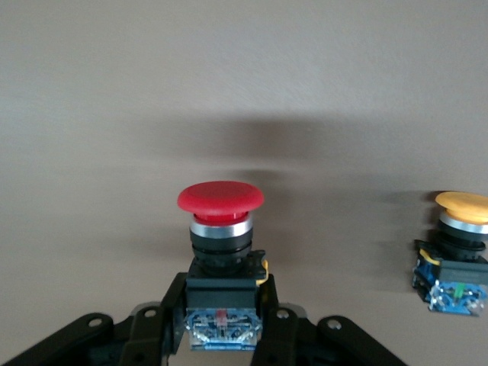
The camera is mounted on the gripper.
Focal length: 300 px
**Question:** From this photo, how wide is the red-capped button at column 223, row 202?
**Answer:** 38 mm

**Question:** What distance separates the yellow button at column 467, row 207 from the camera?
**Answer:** 186 mm

